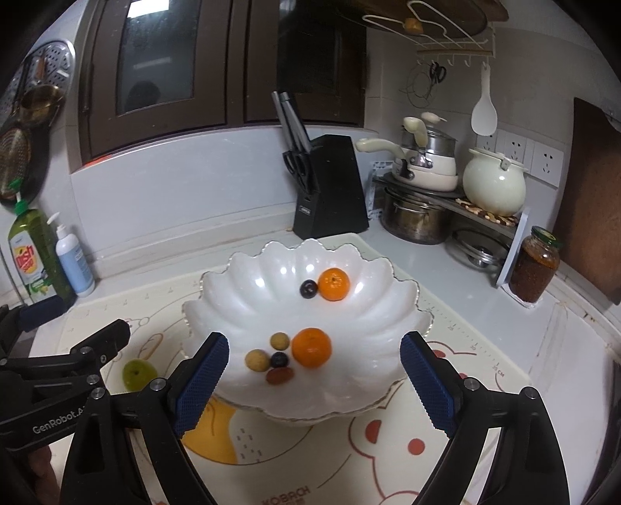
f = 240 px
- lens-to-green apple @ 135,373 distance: 0.189 m.
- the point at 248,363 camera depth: 0.240 m.
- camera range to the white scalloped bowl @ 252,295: 0.347 m.
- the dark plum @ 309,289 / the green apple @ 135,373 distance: 0.264 m.
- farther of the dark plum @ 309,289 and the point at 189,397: The dark plum @ 309,289.
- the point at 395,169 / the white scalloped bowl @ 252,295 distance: 0.457 m.
